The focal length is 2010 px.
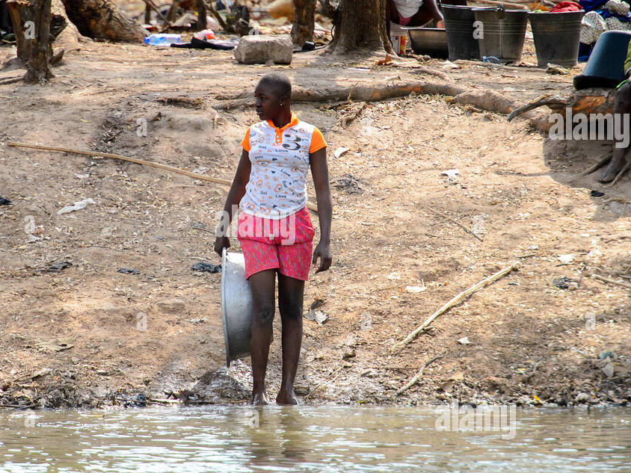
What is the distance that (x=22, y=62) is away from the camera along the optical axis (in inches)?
665

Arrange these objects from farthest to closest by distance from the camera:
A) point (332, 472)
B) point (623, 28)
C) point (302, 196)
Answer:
point (623, 28)
point (302, 196)
point (332, 472)

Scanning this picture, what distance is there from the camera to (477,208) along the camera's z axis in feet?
42.7

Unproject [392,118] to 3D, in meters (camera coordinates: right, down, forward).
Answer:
(0.59, -0.91, 15.54)

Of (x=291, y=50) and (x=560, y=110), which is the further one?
(x=291, y=50)

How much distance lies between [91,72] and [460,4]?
5.78 meters

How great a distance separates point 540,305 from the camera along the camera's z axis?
36.0 ft

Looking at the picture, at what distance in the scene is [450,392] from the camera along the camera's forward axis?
9.98 m

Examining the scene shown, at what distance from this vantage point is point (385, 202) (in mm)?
13360

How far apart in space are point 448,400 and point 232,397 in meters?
1.06

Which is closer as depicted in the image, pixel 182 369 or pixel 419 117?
pixel 182 369

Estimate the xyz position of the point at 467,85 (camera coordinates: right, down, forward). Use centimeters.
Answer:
(123, -123, 1636)

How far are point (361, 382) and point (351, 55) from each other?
8.62 meters

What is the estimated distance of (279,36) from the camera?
23.1 m

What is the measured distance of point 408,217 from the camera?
12.9m

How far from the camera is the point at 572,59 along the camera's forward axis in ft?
62.7

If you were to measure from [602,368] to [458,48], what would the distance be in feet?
32.1

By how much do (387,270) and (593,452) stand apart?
4158 mm

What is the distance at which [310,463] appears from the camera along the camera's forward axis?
24.5ft

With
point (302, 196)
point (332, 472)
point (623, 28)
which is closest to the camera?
point (332, 472)

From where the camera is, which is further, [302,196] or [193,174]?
[193,174]

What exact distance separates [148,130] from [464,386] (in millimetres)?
5149

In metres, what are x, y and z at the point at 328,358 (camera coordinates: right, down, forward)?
(0.07, 0.64, 10.52)
